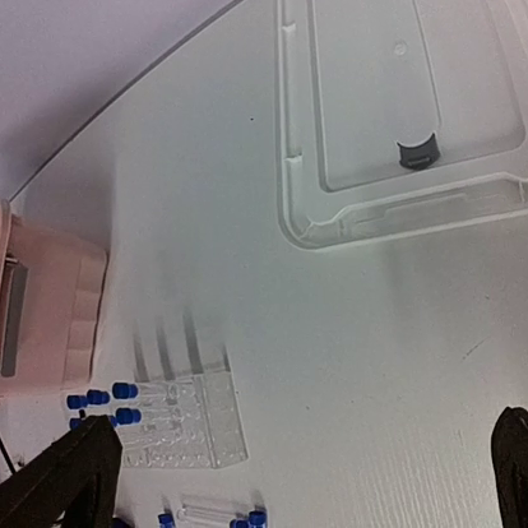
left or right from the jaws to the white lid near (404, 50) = right
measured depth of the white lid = 313 mm
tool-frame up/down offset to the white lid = up 67 mm
